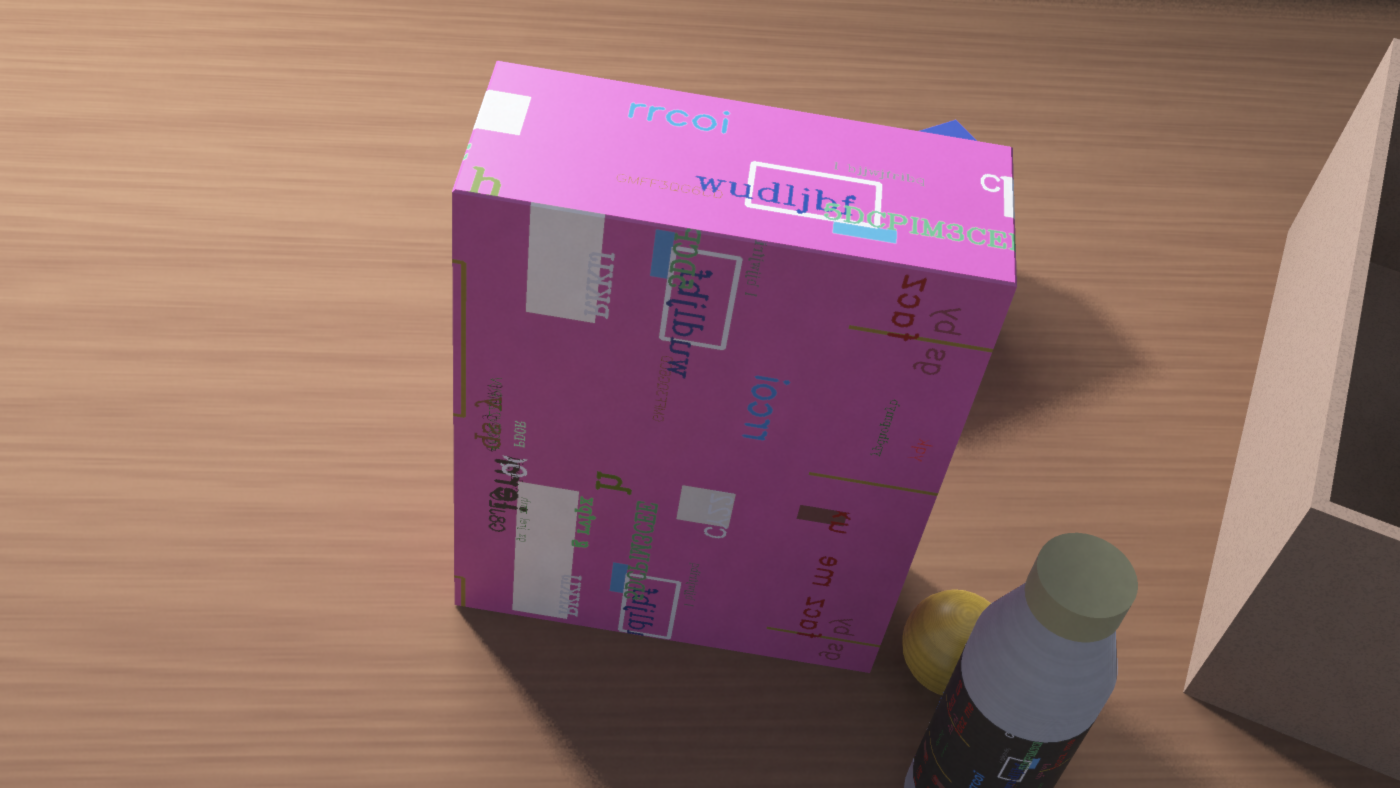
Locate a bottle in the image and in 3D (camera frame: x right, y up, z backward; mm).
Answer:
[1031,673], at (99, -84, -460)

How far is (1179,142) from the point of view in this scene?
0.828m

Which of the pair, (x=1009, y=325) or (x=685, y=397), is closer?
(x=685, y=397)

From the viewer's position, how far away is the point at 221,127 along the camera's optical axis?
2.449 ft

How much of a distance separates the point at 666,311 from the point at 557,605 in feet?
0.544

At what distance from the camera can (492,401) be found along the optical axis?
0.493m

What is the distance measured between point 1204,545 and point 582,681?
0.270m

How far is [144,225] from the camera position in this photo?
0.697 metres

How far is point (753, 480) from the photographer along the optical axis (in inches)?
19.96

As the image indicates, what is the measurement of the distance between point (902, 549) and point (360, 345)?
10.53 inches

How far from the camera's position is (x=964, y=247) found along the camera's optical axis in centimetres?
43.7

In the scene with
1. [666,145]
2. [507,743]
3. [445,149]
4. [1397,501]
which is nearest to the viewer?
[666,145]

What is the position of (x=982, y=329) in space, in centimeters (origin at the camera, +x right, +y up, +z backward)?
(8.2, 1.9, -44.4)

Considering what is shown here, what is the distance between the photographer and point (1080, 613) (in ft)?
1.440

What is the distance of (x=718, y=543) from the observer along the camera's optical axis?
535 mm

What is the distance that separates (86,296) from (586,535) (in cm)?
27.3

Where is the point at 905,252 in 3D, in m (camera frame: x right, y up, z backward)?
(0.058, 0.040, -0.433)

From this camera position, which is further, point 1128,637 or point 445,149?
point 445,149
